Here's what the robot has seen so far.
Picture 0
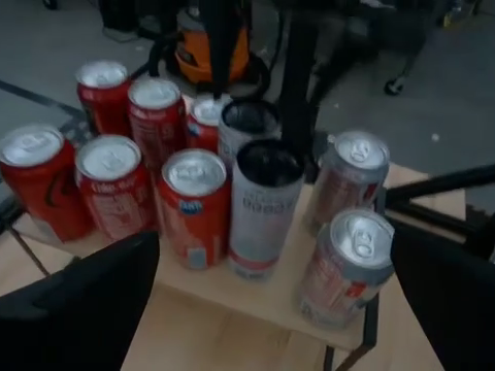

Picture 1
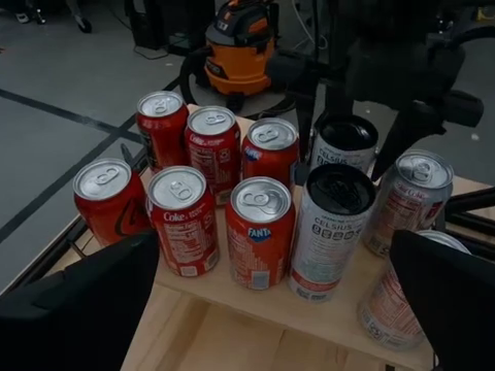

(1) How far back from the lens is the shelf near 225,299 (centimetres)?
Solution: I'd say 36.2 cm.
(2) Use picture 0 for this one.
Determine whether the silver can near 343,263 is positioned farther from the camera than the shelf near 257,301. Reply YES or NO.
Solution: NO.
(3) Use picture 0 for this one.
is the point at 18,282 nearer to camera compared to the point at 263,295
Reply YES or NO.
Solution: NO.
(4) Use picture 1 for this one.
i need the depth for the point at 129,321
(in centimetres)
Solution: Roughly 8.6 cm from the viewpoint.
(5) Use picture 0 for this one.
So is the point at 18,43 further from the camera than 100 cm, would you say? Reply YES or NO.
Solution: YES.
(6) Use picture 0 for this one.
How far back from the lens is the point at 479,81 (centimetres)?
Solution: Looks like 265.4 cm.
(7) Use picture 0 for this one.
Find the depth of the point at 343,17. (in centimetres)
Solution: Somewhere near 23.3 cm.
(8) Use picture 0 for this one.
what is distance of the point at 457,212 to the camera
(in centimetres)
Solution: Looks like 62.1 cm.
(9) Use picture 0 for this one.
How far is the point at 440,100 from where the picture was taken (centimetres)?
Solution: Estimated at 241.8 cm.
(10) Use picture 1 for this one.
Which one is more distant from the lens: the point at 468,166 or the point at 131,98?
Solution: Farther: the point at 131,98
